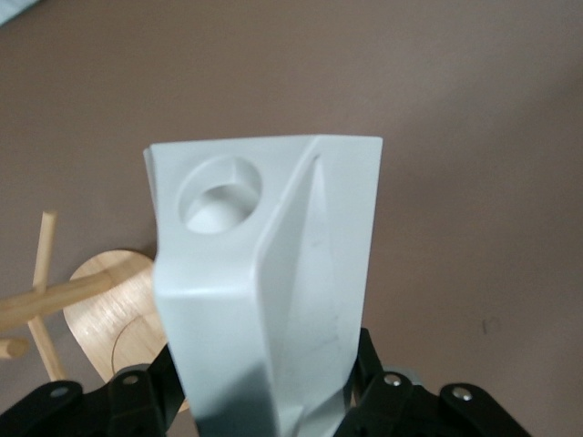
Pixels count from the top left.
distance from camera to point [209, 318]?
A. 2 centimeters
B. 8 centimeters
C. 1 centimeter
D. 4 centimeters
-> B
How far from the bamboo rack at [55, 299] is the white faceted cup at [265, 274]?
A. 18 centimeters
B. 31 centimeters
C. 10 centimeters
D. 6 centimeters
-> B
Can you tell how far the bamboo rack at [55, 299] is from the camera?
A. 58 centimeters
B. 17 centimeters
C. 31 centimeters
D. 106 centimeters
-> C
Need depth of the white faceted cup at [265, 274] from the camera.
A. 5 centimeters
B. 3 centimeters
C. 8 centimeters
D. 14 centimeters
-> C
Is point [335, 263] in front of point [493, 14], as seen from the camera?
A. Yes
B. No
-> A
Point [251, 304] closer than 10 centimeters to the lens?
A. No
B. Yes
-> B
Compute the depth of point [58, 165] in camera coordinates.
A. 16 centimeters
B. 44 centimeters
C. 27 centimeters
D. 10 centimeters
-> B
